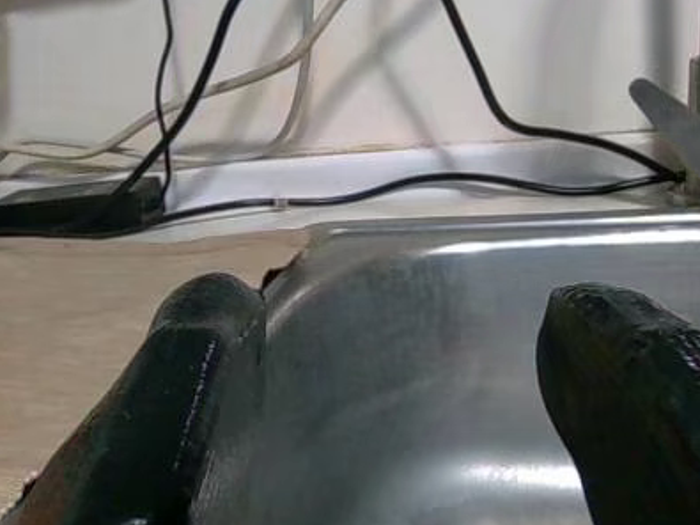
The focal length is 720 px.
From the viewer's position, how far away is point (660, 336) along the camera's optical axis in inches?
3.04

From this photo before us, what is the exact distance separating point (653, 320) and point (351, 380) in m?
0.344

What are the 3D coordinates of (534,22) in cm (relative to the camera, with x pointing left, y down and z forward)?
(-12.7, -16.6, 48.5)

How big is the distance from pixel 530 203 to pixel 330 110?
0.167 meters

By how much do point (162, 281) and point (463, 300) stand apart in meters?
0.184

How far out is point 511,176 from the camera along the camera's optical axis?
514 millimetres

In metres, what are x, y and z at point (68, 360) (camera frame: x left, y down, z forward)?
(0.130, 0.045, 0.328)

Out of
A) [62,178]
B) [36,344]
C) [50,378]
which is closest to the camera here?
[50,378]

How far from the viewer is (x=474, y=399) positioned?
461 millimetres

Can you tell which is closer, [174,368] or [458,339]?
[174,368]

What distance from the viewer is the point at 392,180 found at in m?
0.538

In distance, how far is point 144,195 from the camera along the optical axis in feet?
1.798

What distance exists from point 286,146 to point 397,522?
0.959 ft

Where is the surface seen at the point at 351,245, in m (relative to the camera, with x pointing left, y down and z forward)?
(-0.001, -0.011, 0.453)

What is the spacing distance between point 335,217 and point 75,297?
19.2 cm

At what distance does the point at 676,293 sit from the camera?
422 mm

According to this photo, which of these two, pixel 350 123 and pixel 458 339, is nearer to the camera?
pixel 458 339

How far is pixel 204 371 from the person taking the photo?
0.070m

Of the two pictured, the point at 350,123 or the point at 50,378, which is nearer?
the point at 50,378

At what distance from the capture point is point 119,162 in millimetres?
585

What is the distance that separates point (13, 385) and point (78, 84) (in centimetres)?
34.6

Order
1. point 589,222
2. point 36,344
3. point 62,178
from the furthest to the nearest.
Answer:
point 62,178 → point 589,222 → point 36,344

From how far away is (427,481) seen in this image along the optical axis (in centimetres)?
45.6
